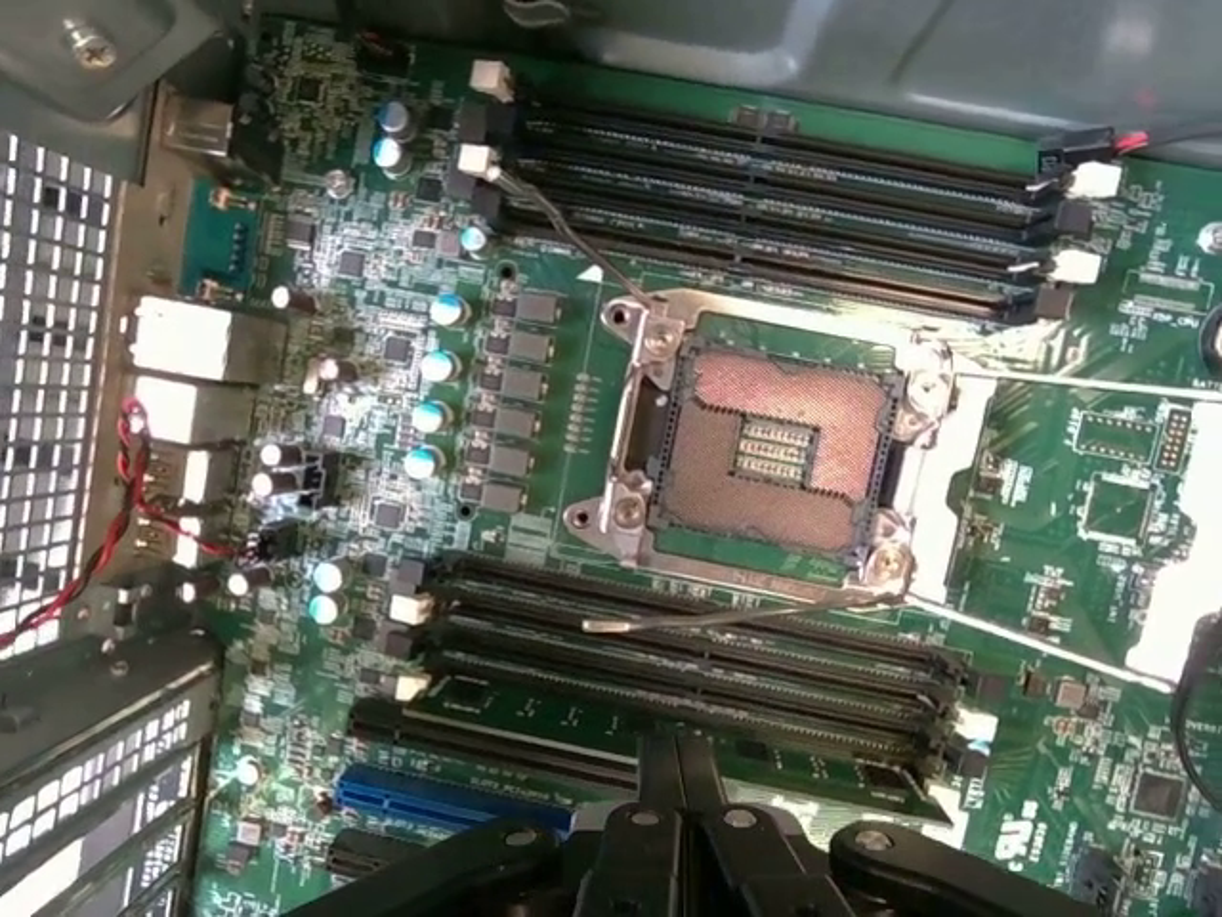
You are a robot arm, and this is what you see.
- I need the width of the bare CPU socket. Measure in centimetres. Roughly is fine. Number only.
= 6
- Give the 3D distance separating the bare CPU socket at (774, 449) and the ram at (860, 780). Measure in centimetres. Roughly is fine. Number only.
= 9
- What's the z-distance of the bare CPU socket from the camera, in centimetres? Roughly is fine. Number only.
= 20
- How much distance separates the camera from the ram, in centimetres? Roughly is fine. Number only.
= 19
